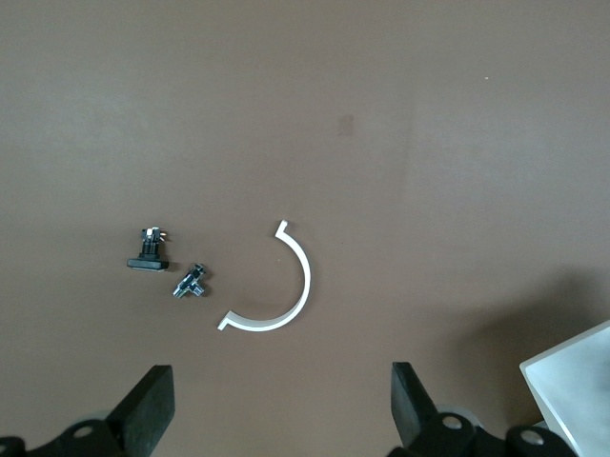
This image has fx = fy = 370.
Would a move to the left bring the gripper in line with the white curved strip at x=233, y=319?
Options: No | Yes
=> Yes
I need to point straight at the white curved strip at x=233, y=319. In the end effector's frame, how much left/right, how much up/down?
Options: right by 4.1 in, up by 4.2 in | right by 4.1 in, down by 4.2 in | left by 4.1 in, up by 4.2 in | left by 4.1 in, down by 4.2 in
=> left by 4.1 in, down by 4.2 in
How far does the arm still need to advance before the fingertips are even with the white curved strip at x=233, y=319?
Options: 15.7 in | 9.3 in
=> 15.7 in
